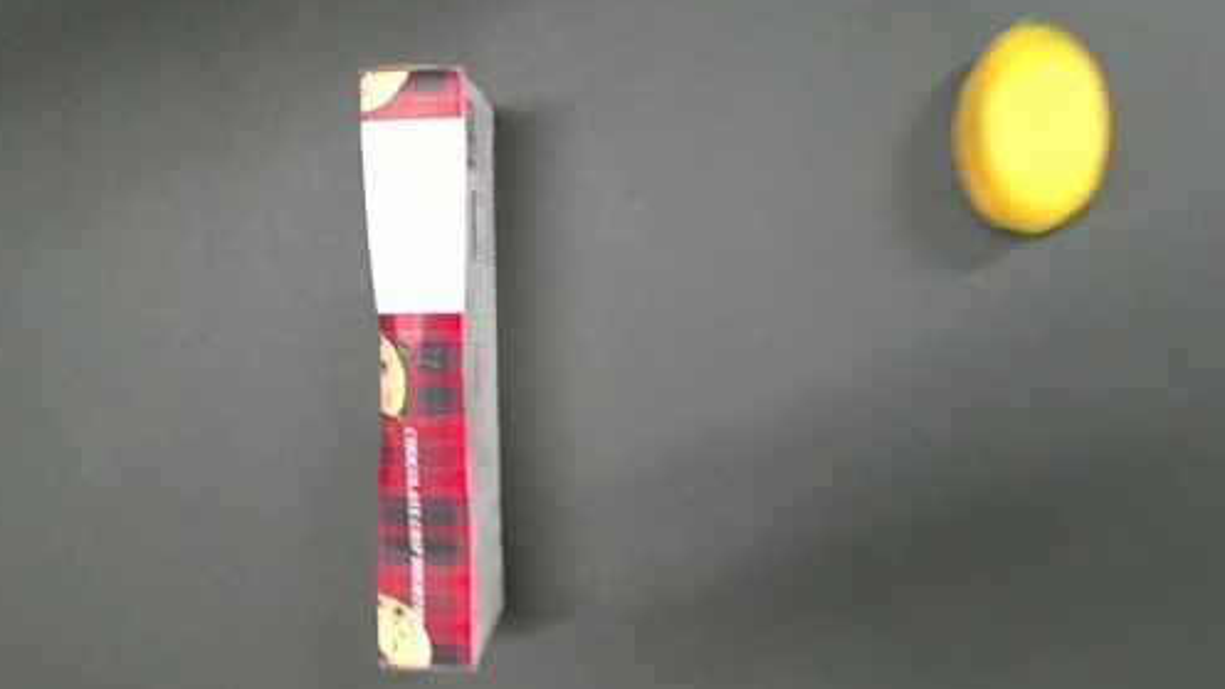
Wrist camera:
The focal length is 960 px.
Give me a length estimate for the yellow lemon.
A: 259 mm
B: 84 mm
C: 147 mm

B

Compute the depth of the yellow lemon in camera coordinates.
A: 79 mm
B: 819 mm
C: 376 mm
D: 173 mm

C

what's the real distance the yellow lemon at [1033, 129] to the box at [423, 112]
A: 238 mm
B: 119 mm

A

